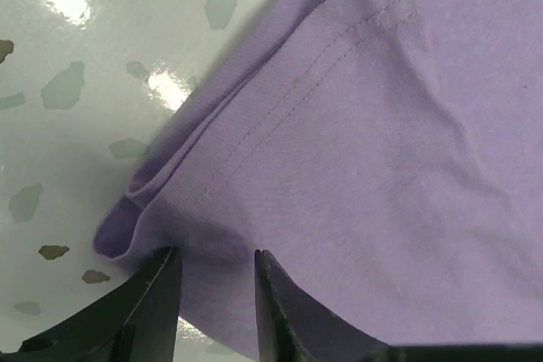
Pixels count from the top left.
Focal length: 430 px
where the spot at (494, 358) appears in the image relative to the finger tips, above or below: below
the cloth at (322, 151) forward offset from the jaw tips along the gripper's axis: 3.8 cm
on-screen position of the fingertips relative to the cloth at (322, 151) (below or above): below
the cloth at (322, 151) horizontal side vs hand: right
